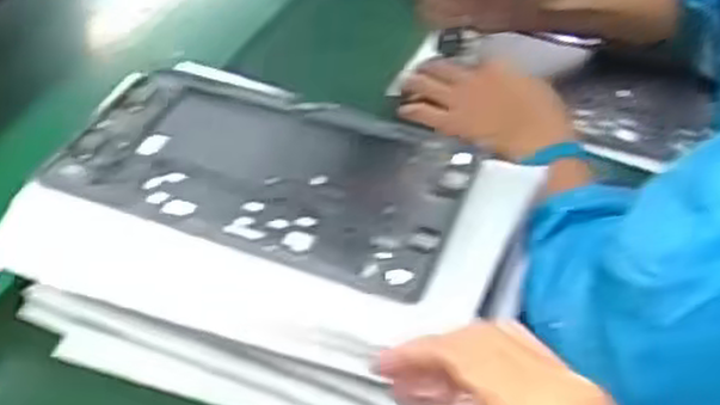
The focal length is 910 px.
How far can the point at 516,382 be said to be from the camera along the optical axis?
1.214 feet

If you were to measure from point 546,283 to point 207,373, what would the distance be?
22.2 cm

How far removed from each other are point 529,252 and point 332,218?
14.3 cm

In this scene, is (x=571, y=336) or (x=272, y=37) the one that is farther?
(x=272, y=37)

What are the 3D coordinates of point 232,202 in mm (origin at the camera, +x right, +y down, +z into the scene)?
(-80, 0, 567)

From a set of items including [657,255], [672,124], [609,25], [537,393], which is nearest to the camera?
[537,393]

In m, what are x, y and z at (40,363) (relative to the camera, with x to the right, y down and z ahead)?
(-0.205, 0.104, 0.558)

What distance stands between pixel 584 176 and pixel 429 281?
21.5 centimetres

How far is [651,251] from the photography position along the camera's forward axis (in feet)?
1.65

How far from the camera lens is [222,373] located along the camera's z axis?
0.56m

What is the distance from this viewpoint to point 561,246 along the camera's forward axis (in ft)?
1.97

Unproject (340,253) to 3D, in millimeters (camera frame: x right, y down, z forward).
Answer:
(-12, 30, 537)

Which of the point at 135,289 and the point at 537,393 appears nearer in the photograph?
the point at 537,393

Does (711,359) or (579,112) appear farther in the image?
(579,112)

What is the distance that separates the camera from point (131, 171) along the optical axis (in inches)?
22.77

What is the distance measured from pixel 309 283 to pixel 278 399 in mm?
74

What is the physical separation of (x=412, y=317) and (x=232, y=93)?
0.25 meters

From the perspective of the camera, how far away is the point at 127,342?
572 mm

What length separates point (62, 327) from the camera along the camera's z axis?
1.903 ft

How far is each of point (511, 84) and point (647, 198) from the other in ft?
0.81

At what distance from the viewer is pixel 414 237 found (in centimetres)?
55.6

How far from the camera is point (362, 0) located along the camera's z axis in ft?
3.15

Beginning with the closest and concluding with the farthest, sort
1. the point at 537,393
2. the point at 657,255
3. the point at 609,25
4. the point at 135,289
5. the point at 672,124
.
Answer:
the point at 537,393, the point at 657,255, the point at 135,289, the point at 672,124, the point at 609,25
